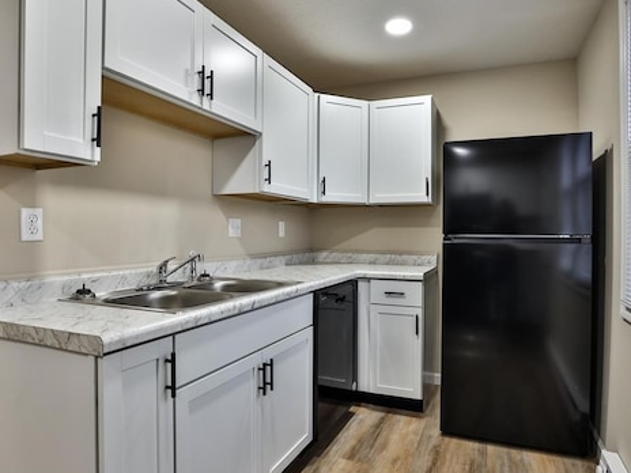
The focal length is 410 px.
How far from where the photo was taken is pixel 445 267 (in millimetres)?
2256

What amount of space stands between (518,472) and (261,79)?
95.2 inches

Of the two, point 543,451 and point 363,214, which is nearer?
point 543,451

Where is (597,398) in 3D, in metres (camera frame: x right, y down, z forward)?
(1.55, 0.89, 2.09)

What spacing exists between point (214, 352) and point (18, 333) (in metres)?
0.53

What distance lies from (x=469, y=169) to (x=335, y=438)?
170 cm

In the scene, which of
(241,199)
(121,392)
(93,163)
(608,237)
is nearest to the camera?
(121,392)

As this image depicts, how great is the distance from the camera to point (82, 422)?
1.05 m

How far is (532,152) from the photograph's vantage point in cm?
206

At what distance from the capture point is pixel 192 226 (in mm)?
2245

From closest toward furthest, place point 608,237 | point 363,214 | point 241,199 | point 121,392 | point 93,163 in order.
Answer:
point 121,392, point 93,163, point 608,237, point 241,199, point 363,214

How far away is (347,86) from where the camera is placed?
3.44 metres

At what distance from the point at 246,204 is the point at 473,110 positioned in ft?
6.08

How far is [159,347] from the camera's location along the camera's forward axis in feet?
3.89

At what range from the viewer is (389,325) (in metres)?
2.61

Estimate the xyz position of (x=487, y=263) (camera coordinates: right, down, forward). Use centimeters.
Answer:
(95, 15, 216)

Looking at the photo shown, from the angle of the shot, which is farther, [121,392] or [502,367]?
[502,367]

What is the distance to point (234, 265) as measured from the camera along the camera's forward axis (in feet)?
8.27

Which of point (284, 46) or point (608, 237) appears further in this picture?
point (284, 46)

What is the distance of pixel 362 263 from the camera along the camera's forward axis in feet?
11.0

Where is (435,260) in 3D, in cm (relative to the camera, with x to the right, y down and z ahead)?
(95, 19, 310)

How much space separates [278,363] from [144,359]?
71 centimetres

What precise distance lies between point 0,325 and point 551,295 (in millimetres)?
2255
